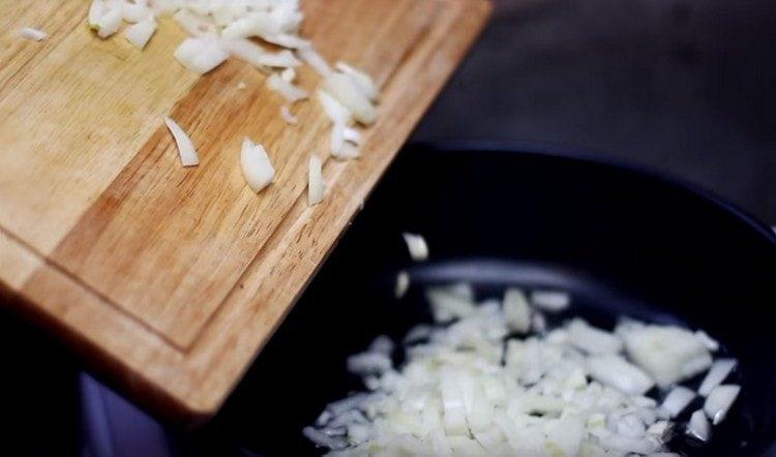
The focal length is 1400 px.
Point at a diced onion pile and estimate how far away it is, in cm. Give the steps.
Position in the image: (524, 384)
Opposite edges: (303, 430), (738, 387)
Size in the image = sqrt((738 - 303)^2 + (430 - 387)^2) = 437 px
Actual size ≈ 13.4 cm
Depth = focal length * actual size / size in the image = 1400 * 13.4 / 437 = 42.9 cm
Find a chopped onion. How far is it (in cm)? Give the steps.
Position in the image: (665, 352)
Opposite edges: (618, 332), (708, 367)
Size in the image = sqrt((708 - 618)^2 + (367 - 332)^2) = 97 px
Actual size ≈ 3.0 cm
Depth = focal length * actual size / size in the image = 1400 * 3.0 / 97 = 43.3 cm
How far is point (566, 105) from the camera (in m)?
0.55
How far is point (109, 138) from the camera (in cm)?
38.0
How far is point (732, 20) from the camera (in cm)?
55.6
